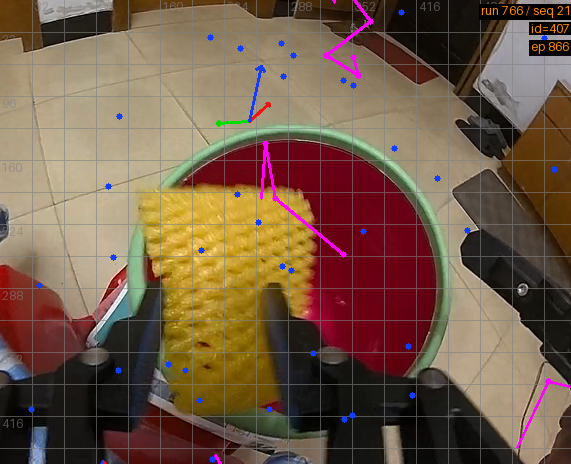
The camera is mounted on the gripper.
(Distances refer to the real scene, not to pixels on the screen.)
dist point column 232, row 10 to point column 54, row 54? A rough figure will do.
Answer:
1.13 m
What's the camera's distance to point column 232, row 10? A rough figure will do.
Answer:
1.76 m
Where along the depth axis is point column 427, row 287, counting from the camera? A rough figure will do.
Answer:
0.27 m
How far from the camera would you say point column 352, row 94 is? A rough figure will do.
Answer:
1.49 m
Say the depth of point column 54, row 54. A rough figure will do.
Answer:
1.09 m
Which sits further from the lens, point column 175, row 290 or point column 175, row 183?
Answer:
point column 175, row 183
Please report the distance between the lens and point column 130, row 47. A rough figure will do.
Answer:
1.25 m
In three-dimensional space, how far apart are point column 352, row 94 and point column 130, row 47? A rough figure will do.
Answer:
1.05 m
